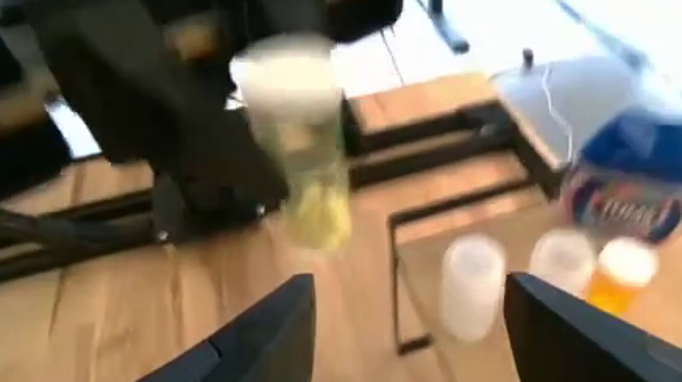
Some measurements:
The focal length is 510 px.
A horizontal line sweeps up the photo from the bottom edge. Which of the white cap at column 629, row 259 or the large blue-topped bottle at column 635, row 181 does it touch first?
the white cap
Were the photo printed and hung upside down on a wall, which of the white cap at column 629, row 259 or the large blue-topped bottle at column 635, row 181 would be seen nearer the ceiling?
the white cap
